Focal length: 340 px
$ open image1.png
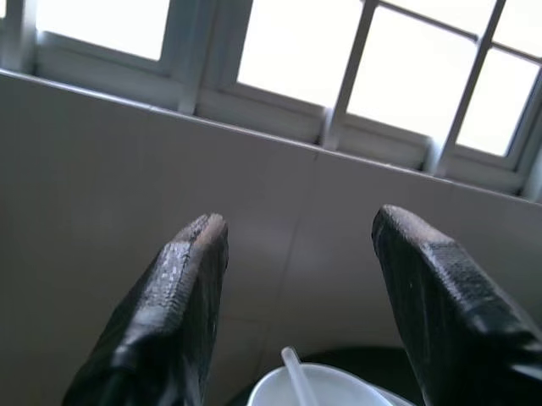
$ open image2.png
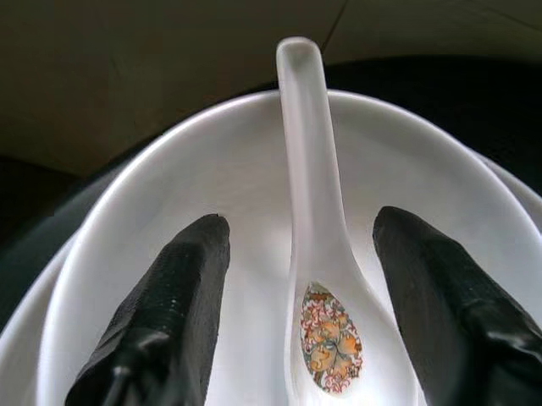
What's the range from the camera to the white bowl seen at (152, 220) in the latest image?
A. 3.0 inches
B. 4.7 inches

B

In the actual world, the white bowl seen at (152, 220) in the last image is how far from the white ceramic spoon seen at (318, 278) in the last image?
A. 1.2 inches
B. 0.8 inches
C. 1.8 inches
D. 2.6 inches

D

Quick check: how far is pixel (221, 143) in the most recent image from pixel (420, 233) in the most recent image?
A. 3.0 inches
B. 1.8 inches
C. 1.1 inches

A

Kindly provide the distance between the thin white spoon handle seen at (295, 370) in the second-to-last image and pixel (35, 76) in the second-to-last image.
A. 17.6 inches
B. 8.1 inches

A

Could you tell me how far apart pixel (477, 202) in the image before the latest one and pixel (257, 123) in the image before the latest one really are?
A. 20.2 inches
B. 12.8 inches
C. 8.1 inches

B

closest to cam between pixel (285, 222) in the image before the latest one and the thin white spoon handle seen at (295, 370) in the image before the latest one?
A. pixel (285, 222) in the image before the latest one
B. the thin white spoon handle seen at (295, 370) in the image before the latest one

B

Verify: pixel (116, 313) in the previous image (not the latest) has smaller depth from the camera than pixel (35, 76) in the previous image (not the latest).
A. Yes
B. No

A

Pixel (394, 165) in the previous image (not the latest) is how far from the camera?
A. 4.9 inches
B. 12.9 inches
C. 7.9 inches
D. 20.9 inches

D

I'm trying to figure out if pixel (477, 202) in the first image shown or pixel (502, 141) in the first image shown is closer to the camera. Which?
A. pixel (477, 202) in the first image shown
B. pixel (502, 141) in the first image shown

A

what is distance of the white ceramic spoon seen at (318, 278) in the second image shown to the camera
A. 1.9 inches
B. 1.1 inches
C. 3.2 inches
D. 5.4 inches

D

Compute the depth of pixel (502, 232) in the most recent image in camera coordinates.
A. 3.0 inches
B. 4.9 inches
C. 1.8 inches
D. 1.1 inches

B

